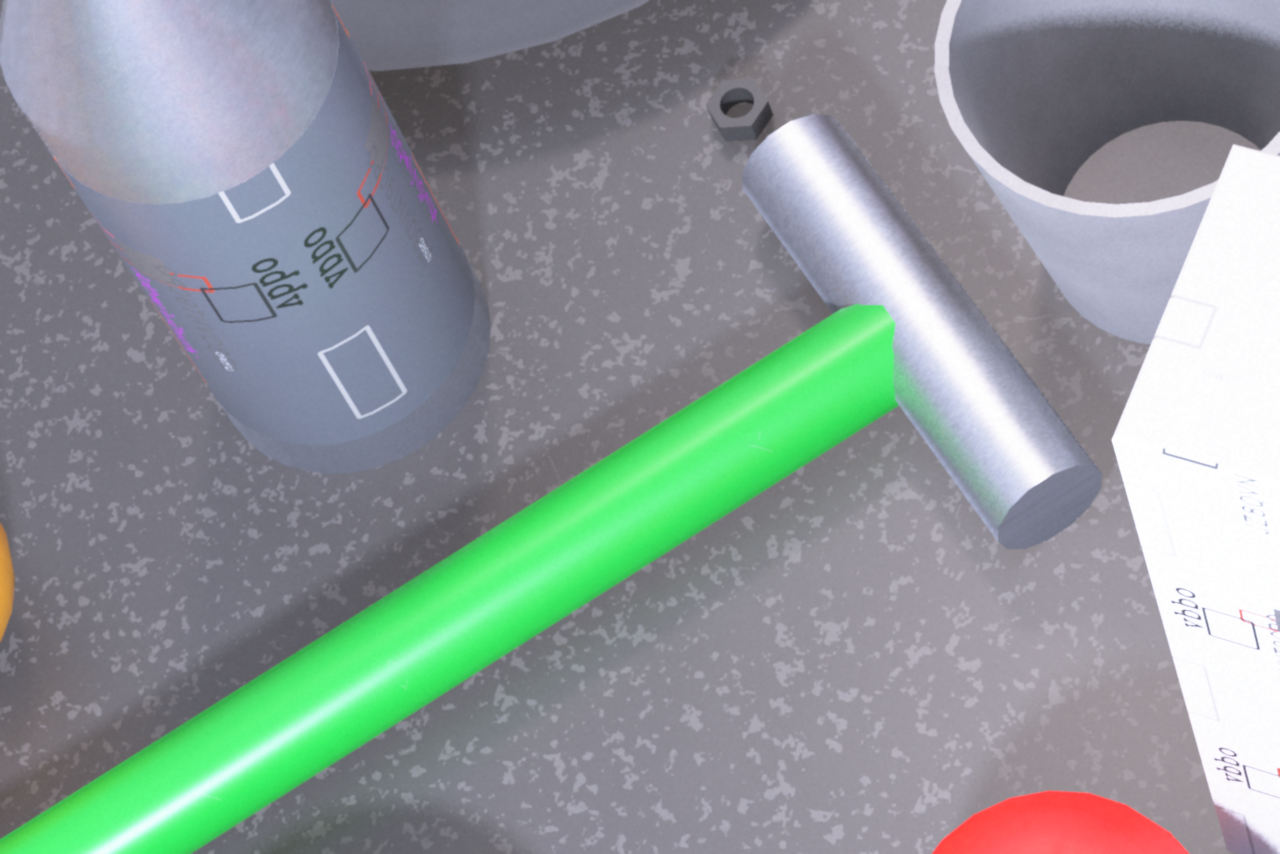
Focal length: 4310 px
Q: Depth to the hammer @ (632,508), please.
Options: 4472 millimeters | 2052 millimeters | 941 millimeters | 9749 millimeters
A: 941 millimeters
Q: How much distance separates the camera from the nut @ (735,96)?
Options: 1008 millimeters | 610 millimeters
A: 1008 millimeters
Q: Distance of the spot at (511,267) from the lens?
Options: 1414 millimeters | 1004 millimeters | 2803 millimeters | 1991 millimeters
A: 1004 millimeters
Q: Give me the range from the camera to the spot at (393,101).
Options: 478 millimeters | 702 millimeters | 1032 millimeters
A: 1032 millimeters
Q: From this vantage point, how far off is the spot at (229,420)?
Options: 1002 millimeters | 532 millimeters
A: 1002 millimeters
